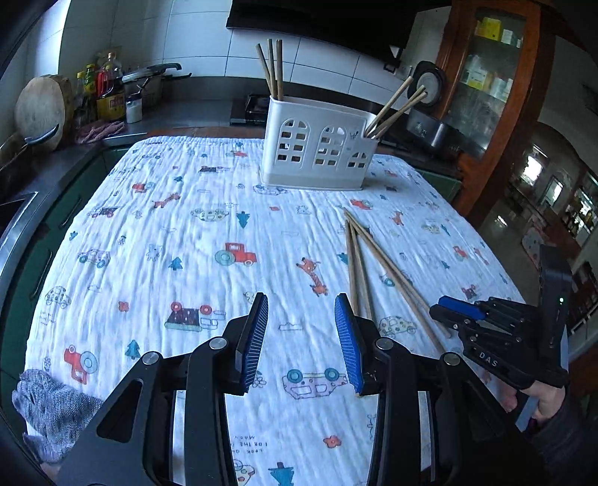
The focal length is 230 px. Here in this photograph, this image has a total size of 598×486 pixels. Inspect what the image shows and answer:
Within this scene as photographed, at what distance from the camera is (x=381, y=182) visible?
0.485 m

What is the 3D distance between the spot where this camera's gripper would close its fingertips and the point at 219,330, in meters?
0.099

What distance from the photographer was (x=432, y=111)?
1048 mm

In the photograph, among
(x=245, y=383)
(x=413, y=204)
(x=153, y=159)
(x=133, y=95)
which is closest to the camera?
(x=245, y=383)

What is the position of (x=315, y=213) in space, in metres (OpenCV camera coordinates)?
(0.019, -0.041, 0.333)

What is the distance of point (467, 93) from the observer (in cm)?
85.8

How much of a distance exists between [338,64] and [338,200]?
101.5 centimetres

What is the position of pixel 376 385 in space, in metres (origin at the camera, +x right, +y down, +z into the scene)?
(0.026, 0.049, 0.065)

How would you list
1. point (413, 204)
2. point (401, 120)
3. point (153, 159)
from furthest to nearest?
point (401, 120)
point (413, 204)
point (153, 159)

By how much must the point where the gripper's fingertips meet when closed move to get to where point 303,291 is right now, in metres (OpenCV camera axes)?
(0.002, 0.017, 0.104)

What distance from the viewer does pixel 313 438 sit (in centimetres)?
13.0

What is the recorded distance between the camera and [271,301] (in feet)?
0.713

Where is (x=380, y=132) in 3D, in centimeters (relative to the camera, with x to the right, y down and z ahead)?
(13.3, -18.5, 34.3)

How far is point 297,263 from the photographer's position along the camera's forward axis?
261 mm

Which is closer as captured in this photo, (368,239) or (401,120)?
(368,239)

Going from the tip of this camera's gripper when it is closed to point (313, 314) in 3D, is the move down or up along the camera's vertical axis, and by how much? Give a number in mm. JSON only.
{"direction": "down", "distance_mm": 36}

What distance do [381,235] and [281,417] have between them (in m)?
0.276

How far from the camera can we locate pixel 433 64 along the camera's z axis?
806 mm

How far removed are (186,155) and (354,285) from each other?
0.400 meters

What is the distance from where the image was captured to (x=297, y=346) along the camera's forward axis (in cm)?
18.9

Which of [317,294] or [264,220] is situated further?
[264,220]

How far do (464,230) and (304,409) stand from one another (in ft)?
1.581

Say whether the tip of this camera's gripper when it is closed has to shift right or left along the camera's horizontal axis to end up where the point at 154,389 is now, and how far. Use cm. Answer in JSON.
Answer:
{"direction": "left", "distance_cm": 4.6}

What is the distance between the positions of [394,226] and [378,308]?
17.1cm

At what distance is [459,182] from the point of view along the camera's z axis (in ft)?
3.087

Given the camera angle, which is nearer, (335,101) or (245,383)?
(245,383)

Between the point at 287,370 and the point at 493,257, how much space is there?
19.32 inches
